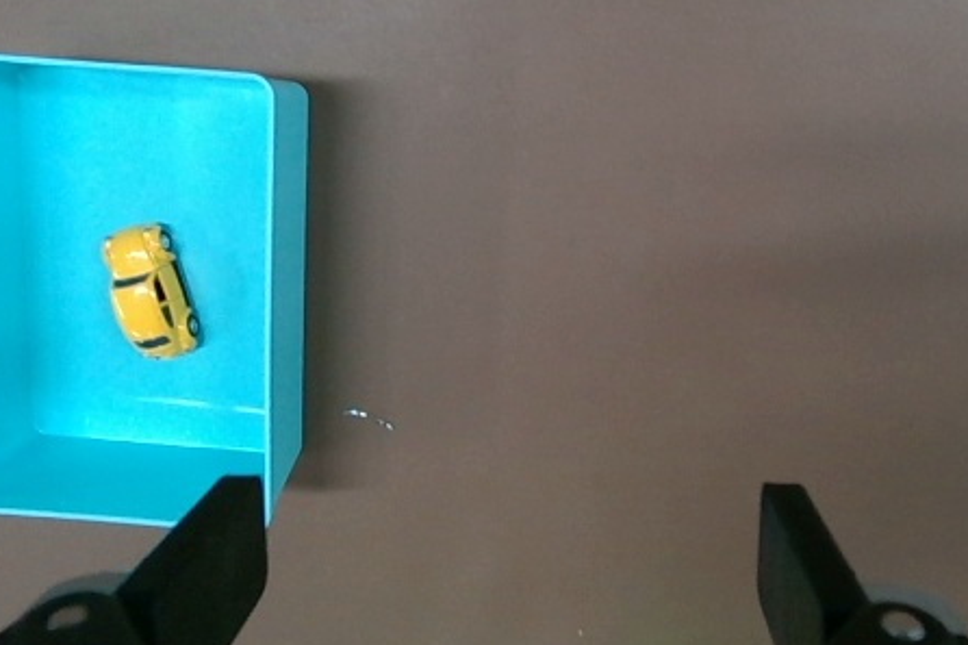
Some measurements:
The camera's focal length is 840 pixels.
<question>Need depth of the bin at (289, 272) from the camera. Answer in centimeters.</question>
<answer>about 61.6 cm</answer>
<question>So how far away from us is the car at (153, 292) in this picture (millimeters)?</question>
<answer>about 636 mm</answer>
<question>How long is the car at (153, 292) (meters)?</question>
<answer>about 0.103 m</answer>
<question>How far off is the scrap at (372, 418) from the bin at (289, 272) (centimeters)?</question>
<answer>about 14.7 cm</answer>
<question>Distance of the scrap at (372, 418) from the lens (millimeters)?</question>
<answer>about 682 mm</answer>
